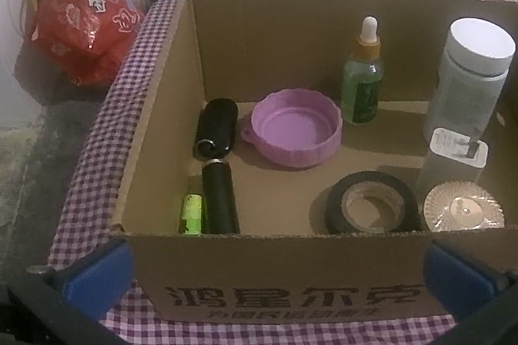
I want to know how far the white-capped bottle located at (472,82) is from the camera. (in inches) 13.8 inches
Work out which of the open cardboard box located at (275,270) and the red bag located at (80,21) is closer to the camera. The open cardboard box
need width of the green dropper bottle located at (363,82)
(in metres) 0.036 metres
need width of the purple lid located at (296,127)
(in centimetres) 8.4 centimetres
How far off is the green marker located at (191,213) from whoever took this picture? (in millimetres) 362 millimetres
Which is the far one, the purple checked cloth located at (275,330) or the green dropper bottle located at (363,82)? The green dropper bottle
